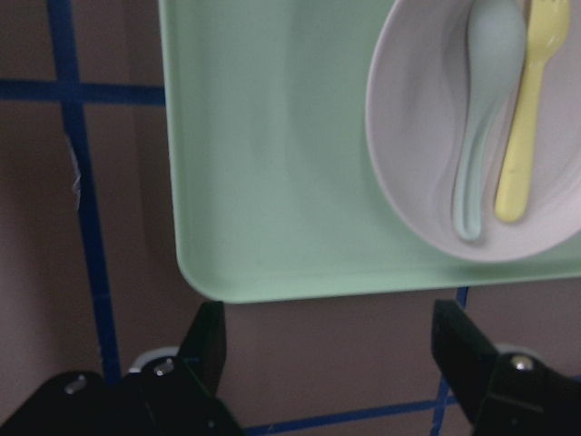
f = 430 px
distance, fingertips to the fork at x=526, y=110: 18 centimeters
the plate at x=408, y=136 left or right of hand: Right
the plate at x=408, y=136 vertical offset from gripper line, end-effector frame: 7 centimeters up
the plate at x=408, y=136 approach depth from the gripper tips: 8 centimeters
